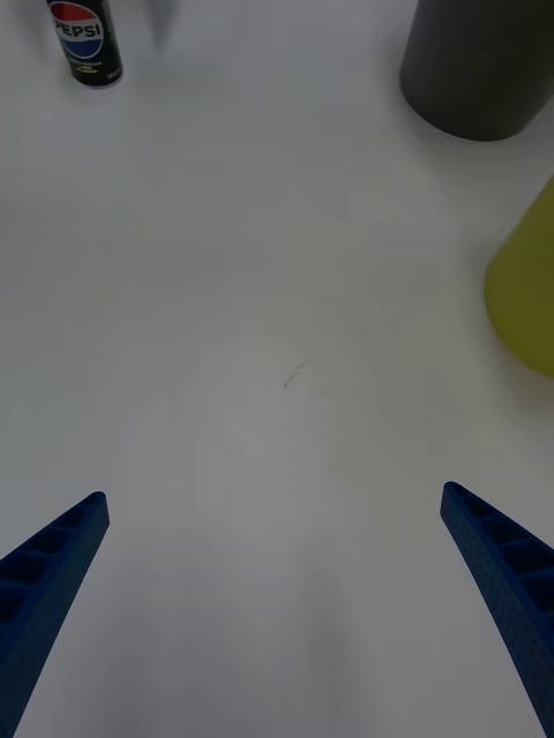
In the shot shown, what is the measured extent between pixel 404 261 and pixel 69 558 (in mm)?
376

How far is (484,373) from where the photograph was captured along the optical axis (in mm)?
382

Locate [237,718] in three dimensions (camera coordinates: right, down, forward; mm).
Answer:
(-21, 207, 267)

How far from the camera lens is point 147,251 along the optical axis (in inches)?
15.17

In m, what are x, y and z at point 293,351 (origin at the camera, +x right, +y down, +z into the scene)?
(0.017, -0.017, 0.368)

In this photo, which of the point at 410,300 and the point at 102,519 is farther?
the point at 410,300

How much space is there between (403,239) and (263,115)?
19.3 cm

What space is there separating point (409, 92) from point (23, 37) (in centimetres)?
40.4

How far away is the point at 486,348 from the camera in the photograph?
15.44 inches

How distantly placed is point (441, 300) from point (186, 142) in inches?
11.14

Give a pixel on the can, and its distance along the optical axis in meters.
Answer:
[87,40], 0.404 meters

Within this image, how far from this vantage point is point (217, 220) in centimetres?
40.5

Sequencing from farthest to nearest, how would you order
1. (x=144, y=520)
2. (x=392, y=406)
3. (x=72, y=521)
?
(x=392, y=406), (x=144, y=520), (x=72, y=521)

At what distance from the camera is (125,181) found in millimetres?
408

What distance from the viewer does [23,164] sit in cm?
40.3

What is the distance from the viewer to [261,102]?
1.529 ft

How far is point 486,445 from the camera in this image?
1.172ft

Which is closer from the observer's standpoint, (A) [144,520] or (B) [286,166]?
(A) [144,520]
